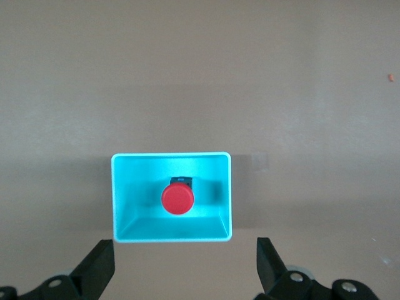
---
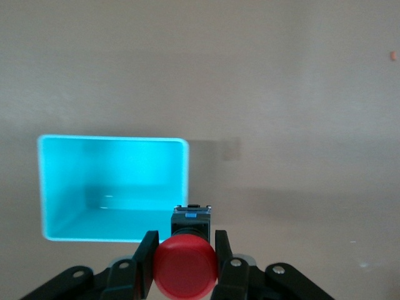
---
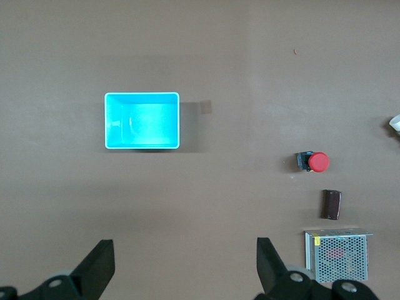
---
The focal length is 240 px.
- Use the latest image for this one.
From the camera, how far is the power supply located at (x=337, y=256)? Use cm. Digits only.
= 50.8
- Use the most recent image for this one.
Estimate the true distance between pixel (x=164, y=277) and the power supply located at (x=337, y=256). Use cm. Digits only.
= 37.7
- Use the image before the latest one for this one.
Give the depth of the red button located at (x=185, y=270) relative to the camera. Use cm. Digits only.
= 13.6
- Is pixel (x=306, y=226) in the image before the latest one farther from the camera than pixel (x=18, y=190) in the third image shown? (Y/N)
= N
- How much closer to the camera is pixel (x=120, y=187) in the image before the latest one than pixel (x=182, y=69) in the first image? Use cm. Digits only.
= 4.9
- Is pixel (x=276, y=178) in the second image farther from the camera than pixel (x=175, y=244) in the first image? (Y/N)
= N
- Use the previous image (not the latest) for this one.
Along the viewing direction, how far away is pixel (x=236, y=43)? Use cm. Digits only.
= 28.9
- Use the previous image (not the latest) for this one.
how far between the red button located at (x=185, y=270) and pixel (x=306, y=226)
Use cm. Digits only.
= 23.8
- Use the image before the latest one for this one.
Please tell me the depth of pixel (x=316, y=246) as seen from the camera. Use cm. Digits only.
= 32.3
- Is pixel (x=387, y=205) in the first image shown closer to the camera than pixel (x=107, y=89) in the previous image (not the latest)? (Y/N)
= N
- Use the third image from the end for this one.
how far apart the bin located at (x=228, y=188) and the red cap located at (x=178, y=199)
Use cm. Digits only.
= 6.1
